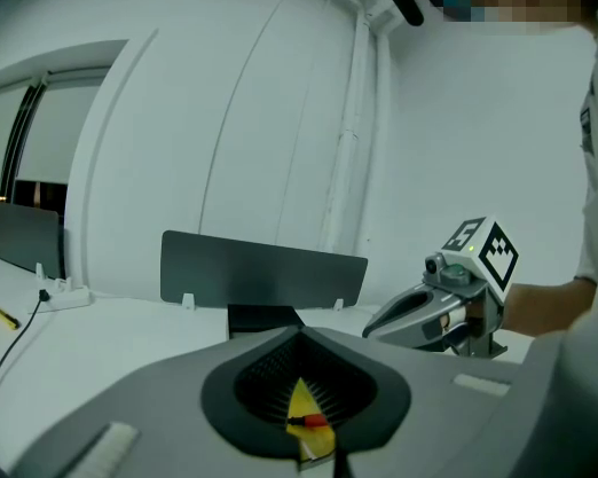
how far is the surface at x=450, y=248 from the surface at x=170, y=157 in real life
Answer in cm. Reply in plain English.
The Euclidean distance from the surface at x=170, y=157 to the surface at x=450, y=248 measures 79.2 centimeters.

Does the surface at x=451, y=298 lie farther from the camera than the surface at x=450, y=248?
no

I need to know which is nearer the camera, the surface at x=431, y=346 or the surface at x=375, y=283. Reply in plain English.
In the comparison between the surface at x=431, y=346 and the surface at x=375, y=283, the closer to the camera is the surface at x=431, y=346.

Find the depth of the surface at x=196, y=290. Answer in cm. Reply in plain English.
Along the camera's viewing axis, the surface at x=196, y=290 is 50.4 centimeters out.

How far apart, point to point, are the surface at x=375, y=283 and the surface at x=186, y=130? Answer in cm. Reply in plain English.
The distance separating the surface at x=375, y=283 and the surface at x=186, y=130 is roughly 117.8 centimeters.

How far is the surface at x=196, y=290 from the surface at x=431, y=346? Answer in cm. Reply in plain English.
The distance from the surface at x=196, y=290 to the surface at x=431, y=346 is 60.2 centimeters.

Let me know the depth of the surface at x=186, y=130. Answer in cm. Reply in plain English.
The distance between the lens and the surface at x=186, y=130 is 51.4 centimeters.

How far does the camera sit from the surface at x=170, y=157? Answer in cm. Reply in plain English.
The surface at x=170, y=157 has a depth from the camera of 50.8 centimeters.

